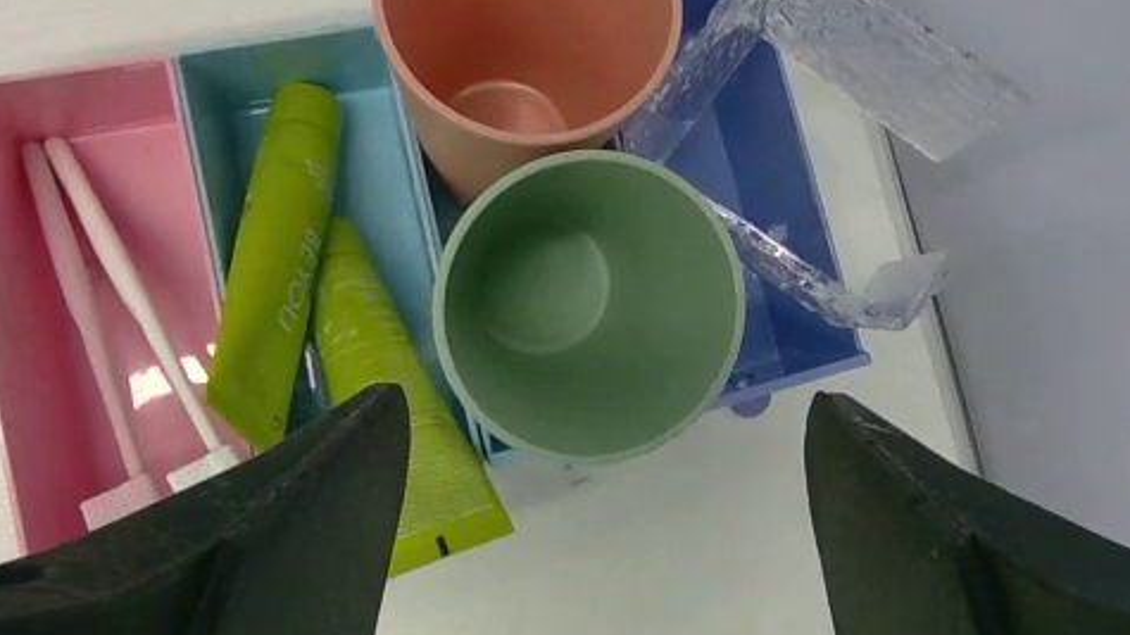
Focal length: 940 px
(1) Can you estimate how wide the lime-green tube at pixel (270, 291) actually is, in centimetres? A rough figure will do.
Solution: My estimate is 3 centimetres.
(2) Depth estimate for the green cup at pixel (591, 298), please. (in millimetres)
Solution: Depth: 384 millimetres.
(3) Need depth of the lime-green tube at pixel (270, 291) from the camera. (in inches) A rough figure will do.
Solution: Around 12 inches.
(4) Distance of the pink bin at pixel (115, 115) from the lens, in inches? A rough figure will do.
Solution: Approximately 14 inches.
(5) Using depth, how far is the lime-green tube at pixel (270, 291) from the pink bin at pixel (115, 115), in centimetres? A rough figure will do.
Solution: It comes to 11 centimetres.
